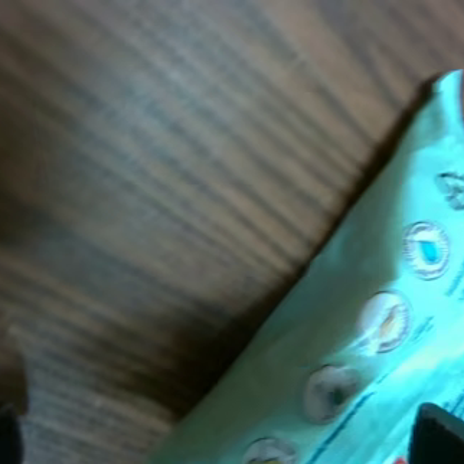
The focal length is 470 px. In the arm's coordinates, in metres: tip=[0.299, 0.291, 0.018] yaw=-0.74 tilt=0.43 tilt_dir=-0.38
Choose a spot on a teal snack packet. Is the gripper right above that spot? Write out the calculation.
Teal snack packet: at (420, 317)
Going straight down, the gripper lands at: (198, 409)
Error right in the picture: about 0.048 m
Error up in the picture: about 0.019 m
Picture right, in the arm's axes = (cos(yaw), sin(yaw)) = (cos(-0.74), sin(-0.74)) = (0.738, -0.674)
Picture up, in the arm's axes = (-sin(yaw), cos(yaw)) = (0.674, 0.738)
Move = error right * picture right + error up * picture up = 0.048 * (0.738, -0.674) + 0.019 * (0.674, 0.738) = (0.048, -0.018) m
New position = tip + move = (0.299, 0.291) + (0.048, -0.018) = (0.347, 0.273) m
Length of the move = sqrt(0.048^2 + (-0.018)^2) = 0.051 m
Lined up (within 0.02 m)? 0.051 >= 0.02, so no
